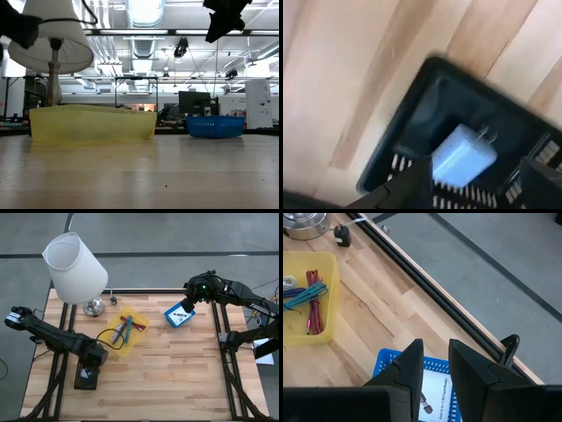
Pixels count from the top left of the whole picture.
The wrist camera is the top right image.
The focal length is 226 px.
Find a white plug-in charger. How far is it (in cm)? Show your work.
Pixel: (458, 154)
Endpoints: (440, 181), (482, 137)
Span in pixels = √((482 - 440)² + (181 - 137)²) = 61 px
Actual span ≈ 5.3 cm
Distance = focal length × actual span / span in pixels = 226 × 5.3 / 61 = 19.6 cm
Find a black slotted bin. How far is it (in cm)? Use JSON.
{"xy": [440, 69], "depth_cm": 15.6}
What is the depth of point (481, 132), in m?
0.198
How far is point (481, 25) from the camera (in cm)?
16.8
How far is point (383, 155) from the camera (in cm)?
16.2
